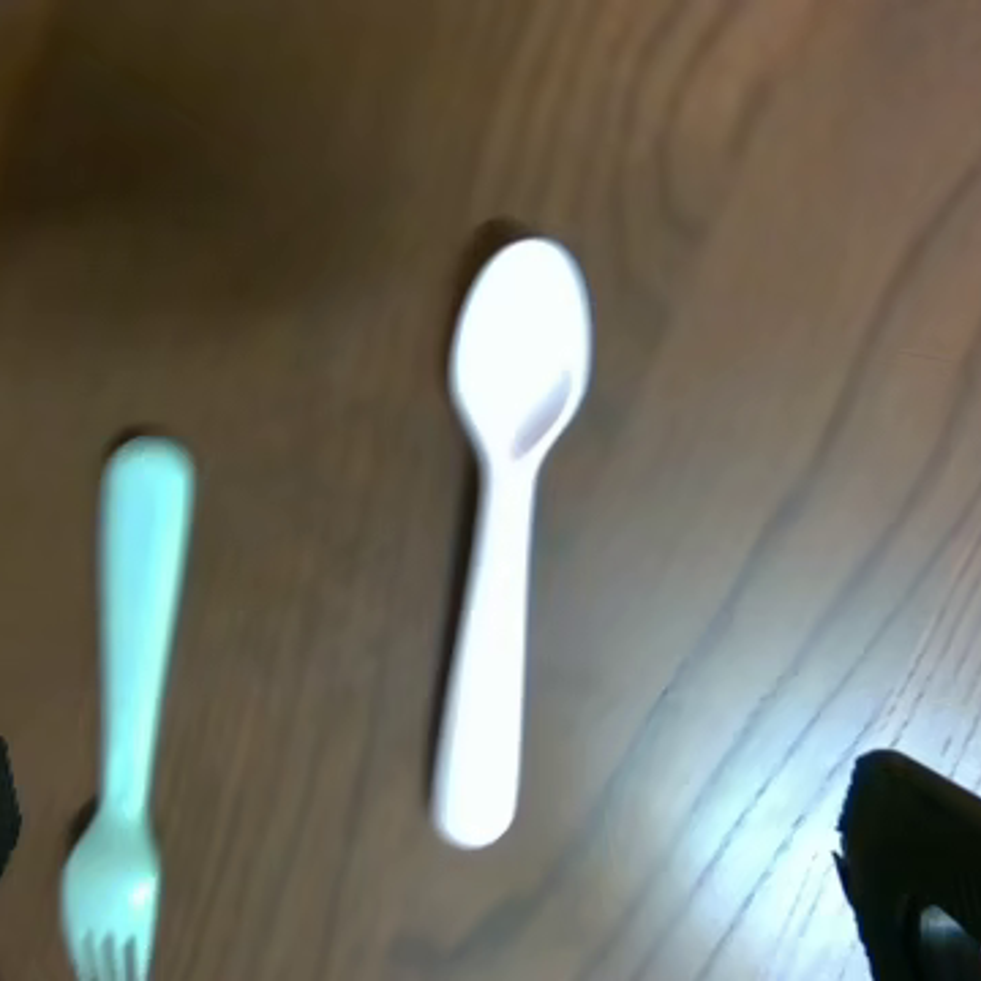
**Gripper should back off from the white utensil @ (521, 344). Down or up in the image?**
down

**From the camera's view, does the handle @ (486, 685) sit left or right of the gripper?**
right

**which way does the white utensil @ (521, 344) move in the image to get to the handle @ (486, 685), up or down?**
down

